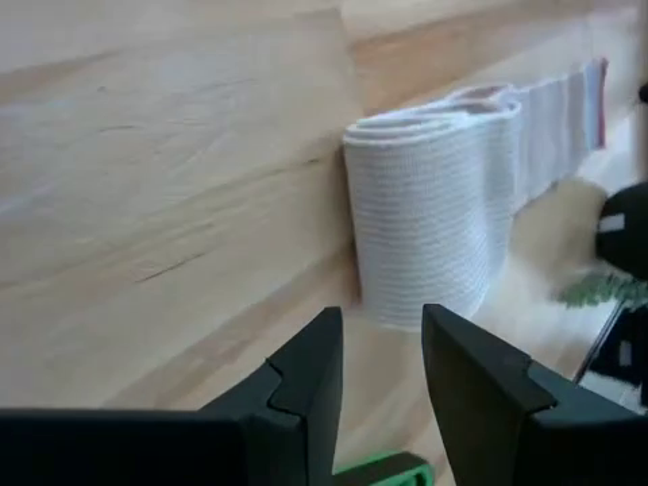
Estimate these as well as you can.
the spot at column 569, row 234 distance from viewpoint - 36.1 cm
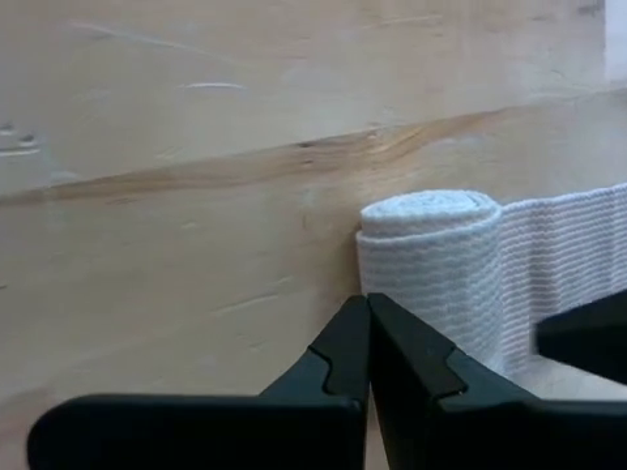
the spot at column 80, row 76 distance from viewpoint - 9.8 cm
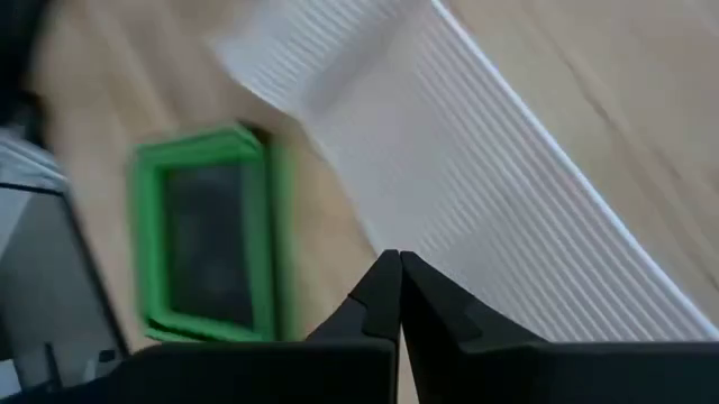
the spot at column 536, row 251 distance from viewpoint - 12.3 cm
